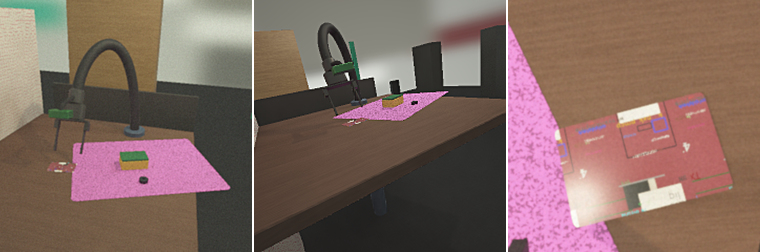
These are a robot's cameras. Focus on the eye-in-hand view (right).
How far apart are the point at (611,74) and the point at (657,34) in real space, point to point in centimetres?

3.6 centimeters

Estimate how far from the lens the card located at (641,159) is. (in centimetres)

16.4 centimeters

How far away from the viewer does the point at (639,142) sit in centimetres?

16.6 centimeters

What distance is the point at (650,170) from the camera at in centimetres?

16.3 centimeters

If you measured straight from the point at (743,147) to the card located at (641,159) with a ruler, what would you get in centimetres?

5.5 centimeters

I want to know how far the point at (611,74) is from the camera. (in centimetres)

17.4 centimeters

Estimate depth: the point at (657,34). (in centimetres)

17.8 centimeters

